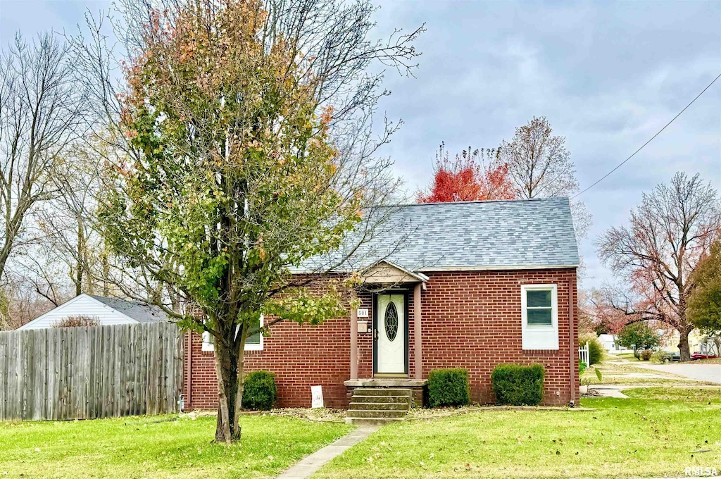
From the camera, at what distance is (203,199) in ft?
33.1

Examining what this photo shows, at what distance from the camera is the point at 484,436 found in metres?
12.0

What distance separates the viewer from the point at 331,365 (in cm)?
1839

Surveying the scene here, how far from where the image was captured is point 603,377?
102 feet

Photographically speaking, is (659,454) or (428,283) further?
(428,283)

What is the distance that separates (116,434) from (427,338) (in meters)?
7.87

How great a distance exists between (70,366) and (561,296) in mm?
12723

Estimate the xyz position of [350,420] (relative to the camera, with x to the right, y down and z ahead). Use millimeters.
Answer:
(-224, 3955, 15531)

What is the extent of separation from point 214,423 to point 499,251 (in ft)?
27.1

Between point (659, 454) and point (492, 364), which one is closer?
point (659, 454)

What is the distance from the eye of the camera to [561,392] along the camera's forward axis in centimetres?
1723

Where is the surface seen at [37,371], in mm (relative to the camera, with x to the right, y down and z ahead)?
(-8464, 3461, 18594)

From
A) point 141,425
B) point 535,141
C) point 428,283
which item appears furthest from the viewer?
point 535,141

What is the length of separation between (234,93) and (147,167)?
1741 millimetres

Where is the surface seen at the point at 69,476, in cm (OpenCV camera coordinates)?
(-397, 323, 968)

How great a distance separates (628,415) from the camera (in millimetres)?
14555

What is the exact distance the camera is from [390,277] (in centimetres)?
1736

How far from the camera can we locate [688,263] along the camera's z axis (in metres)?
45.6

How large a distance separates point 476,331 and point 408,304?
73.5 inches

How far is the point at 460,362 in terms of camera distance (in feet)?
58.7

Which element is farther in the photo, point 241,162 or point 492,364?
point 492,364

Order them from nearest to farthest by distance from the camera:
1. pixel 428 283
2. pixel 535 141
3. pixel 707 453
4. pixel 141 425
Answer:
pixel 707 453 < pixel 141 425 < pixel 428 283 < pixel 535 141

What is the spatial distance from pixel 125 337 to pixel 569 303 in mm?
11343
